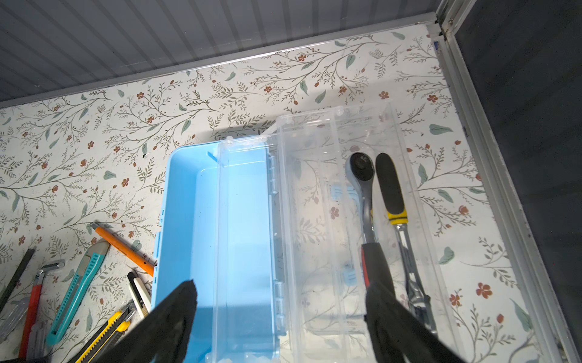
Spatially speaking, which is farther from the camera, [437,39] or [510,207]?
[437,39]

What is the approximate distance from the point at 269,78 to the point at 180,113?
19.6 cm

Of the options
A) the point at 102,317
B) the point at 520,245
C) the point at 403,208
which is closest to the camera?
the point at 403,208

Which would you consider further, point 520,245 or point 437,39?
point 437,39

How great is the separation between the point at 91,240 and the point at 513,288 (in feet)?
2.119

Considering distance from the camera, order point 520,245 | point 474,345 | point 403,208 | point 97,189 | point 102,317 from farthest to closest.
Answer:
point 97,189, point 102,317, point 520,245, point 474,345, point 403,208

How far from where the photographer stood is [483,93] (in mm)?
355

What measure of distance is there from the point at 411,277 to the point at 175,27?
1.809 ft

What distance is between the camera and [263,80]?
0.411 m

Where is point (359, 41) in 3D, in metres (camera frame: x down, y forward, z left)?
(-0.247, 0.395, -0.154)

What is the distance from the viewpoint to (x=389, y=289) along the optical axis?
0.545ft

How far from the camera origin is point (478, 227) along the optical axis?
0.271 m

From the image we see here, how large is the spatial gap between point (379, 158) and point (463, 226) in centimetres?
18.4

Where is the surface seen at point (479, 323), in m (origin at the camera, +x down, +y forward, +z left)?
(0.164, 0.242, -0.237)

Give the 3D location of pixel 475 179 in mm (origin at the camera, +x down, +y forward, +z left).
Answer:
(3, 288, -276)

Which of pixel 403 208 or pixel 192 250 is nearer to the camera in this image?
pixel 403 208

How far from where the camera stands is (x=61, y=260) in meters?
0.376

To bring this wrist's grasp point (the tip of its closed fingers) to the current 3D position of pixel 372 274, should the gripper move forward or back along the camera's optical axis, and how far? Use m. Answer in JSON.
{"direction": "forward", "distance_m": 0.078}

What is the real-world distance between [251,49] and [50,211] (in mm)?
532

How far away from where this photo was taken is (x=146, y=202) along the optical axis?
378 mm

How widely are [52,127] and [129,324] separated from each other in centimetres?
48.2

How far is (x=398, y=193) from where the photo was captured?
0.189 m

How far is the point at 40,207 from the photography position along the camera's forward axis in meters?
0.422

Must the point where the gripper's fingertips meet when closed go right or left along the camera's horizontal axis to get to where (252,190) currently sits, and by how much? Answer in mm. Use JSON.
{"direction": "left", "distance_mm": 47}

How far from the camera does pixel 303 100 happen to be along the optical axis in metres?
0.381

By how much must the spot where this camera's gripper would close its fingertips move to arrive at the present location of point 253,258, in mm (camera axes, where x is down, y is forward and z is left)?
(65, 216, 40)

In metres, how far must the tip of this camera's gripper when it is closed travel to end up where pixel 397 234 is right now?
0.136
